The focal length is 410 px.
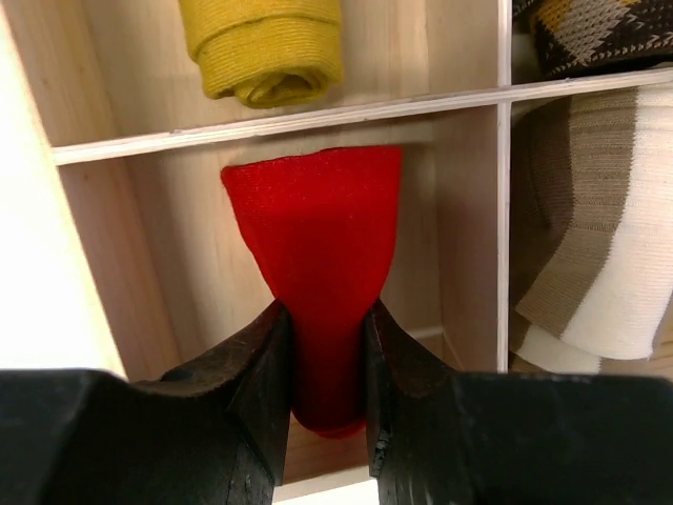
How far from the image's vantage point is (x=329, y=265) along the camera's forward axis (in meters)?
0.116

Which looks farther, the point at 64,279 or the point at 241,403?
the point at 64,279

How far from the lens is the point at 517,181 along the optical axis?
131 millimetres

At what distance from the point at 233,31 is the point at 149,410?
0.077 m

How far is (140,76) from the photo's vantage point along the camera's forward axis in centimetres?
12.6

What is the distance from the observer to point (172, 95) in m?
0.129

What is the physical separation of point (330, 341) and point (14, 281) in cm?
11.3

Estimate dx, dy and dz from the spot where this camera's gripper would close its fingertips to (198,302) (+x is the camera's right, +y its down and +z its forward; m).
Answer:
(-0.049, 0.001, 0.002)

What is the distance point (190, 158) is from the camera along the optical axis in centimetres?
13.6

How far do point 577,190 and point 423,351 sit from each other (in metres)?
0.069

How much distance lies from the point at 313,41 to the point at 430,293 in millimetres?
110

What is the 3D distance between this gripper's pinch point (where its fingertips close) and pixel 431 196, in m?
0.055

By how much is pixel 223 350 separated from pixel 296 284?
0.107ft

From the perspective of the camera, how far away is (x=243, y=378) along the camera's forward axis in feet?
0.241

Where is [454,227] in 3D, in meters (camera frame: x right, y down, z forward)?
(0.038, -0.008, 0.143)

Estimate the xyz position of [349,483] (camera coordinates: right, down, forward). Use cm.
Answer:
(0.1, 7.4, 13.1)

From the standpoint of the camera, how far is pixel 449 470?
0.111ft

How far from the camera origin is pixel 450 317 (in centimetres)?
16.3

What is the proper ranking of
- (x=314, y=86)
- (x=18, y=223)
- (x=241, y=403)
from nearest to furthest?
(x=241, y=403), (x=314, y=86), (x=18, y=223)

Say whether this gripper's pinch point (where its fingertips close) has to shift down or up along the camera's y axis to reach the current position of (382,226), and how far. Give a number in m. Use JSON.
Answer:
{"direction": "up", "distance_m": 0.025}

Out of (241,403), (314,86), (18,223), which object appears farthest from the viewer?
(18,223)

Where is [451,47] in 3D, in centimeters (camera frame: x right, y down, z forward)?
(3.2, -6.0, 12.2)

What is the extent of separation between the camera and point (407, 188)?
0.154 meters

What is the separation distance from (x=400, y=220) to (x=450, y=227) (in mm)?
19

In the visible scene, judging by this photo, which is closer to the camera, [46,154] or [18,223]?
[46,154]

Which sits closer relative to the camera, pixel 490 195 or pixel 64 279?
pixel 490 195

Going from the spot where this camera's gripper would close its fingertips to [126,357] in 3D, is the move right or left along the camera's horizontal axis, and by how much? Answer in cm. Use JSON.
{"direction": "left", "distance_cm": 5.4}
